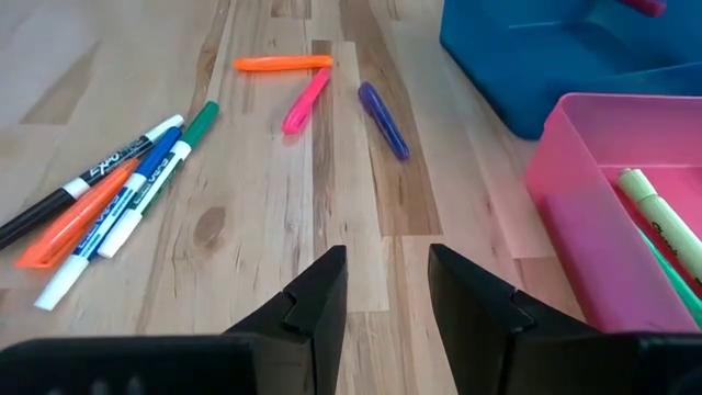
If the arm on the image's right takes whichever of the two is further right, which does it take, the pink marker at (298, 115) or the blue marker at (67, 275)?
the pink marker

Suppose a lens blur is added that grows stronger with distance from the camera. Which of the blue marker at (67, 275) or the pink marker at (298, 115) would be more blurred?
the pink marker

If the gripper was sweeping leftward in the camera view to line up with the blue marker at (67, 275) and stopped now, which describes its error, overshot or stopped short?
stopped short

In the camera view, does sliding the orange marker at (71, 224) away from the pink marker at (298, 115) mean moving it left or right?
left

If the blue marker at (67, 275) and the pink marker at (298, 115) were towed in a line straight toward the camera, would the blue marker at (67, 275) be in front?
yes

